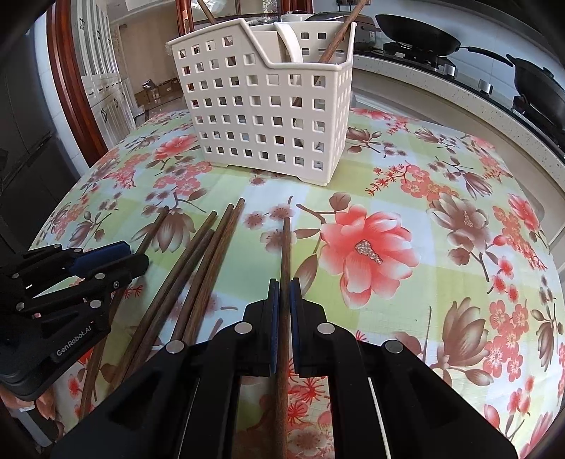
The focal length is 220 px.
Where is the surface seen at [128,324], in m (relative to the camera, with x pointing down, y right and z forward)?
(0.066, -0.113, 0.118)

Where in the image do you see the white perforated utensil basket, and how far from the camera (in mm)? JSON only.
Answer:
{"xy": [269, 116], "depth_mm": 155}

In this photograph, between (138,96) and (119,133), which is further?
(138,96)

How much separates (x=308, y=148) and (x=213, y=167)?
0.118m

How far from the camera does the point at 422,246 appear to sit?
0.477ft

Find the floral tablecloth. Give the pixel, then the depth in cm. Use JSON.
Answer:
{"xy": [441, 282], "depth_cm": 12.4}

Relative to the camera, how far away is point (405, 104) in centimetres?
40.0

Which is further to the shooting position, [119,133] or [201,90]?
[119,133]

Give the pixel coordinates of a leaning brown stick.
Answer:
[339,34]

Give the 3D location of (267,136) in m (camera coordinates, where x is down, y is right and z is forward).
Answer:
(-0.082, -0.014, 0.172)

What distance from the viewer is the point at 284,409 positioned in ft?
0.285

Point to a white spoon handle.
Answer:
[292, 42]

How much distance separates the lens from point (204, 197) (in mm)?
195

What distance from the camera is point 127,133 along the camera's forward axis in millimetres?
1976

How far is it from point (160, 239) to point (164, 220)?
23 mm

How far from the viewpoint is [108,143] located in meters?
1.168

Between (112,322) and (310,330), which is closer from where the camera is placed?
(310,330)

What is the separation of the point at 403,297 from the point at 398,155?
18.2 cm

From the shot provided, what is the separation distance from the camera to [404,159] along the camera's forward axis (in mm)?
223

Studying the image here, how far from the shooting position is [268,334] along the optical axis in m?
0.073

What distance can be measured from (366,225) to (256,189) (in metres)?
0.102
